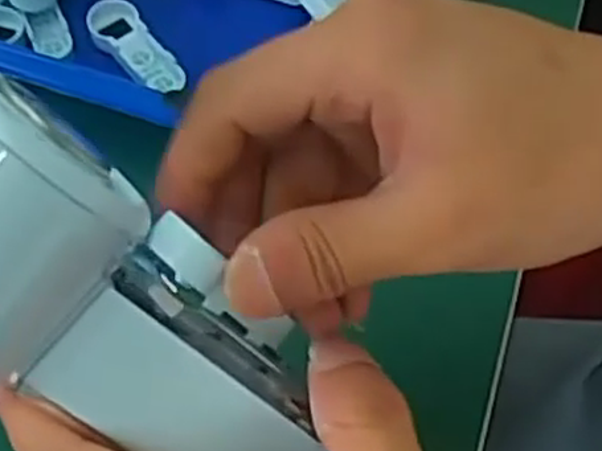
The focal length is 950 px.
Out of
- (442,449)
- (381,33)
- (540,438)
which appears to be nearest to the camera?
(381,33)

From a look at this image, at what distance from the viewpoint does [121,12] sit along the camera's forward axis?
0.360 metres

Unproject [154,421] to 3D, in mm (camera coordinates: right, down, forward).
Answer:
(-33, 44, 209)

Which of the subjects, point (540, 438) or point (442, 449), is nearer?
point (442, 449)

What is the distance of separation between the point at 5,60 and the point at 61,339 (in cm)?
15.4

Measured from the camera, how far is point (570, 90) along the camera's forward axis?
0.670 ft

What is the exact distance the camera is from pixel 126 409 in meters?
0.207

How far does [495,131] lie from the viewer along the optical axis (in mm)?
198

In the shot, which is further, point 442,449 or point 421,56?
point 442,449

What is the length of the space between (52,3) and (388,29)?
0.631 ft

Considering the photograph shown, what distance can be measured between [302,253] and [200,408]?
42 millimetres

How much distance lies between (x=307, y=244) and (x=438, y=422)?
11.6 cm

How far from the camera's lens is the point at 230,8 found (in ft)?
1.237

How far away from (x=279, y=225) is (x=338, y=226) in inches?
0.50

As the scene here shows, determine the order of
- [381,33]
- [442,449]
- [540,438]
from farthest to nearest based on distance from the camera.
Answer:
1. [540,438]
2. [442,449]
3. [381,33]

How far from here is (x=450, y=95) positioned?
198 millimetres

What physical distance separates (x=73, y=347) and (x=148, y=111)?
134mm

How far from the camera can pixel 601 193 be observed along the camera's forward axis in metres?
0.207

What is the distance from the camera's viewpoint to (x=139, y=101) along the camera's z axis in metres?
0.318

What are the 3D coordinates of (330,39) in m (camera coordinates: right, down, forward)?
(0.006, -0.039, 0.199)

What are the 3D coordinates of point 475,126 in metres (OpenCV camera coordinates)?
(0.036, -0.020, 0.198)

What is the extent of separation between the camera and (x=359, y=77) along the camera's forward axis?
198 millimetres

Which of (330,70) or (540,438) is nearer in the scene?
(330,70)
